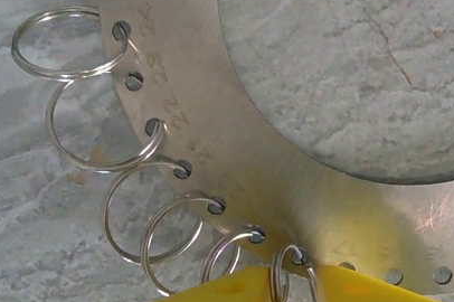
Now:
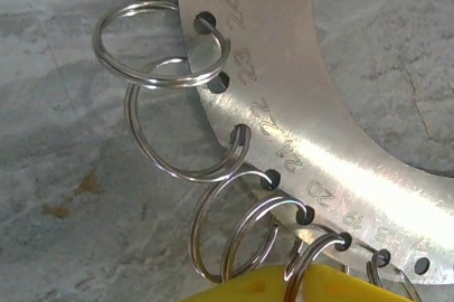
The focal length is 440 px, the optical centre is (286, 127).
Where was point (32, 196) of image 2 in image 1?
[59, 168]
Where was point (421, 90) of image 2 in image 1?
[394, 39]
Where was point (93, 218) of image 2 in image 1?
[103, 184]
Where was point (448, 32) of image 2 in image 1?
out of view
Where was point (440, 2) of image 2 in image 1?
out of view
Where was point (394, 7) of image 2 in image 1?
out of view
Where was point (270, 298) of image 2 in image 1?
on the gripper
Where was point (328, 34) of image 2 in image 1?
out of view
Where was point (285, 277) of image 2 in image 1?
on the gripper
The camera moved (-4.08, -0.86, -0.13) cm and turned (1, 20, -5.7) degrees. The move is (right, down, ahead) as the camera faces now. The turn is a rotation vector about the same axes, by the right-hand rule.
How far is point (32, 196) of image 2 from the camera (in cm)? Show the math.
Match in image 1: (59, 168)
Lens distortion: small
Without the rotation = (59, 168) rotated by (-1, -20, 5.7) degrees = (-196, 151)
Parallax in x = -196 - 32 = -228 px
Pixels from centre = -196 - 286 = -482 px
Depth = (focal length · move right - pixels from centre · move ahead) / parallax = (440 · (-4.08) - (-482) · (-0.13)) / (-228) = (-1795.2 - 62.66) / (-228) = -1857.86 / (-228) = 8.1 cm
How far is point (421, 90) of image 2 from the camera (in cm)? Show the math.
Match in image 1: (394, 39)
Lens distortion: small
Without the rotation = (394, 39) rotated by (-1, -20, 5.7) degrees = (246, 52)
Parallax in x = 246 - 421 = -175 px
Pixels from centre = 246 - 286 = -40 px
Depth = (focal length · move right - pixels from centre · move ahead) / parallax = (440 · (-4.08) - (-40) · (-0.13)) / (-175) = (-1795.2 - 5.2) / (-175) = -1800.4 / (-175) = 10.3 cm
